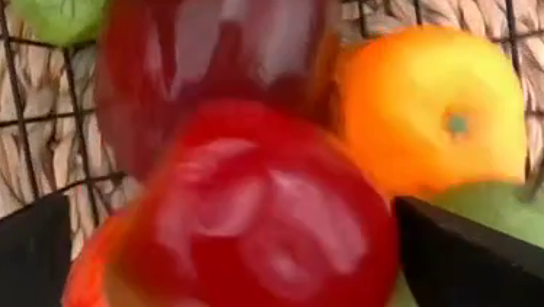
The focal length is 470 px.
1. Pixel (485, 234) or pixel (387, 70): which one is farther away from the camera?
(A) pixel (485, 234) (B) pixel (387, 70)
B
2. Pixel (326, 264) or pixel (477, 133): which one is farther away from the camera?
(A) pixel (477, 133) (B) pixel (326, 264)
A
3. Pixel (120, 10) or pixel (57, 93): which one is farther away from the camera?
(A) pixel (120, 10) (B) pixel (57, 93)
B
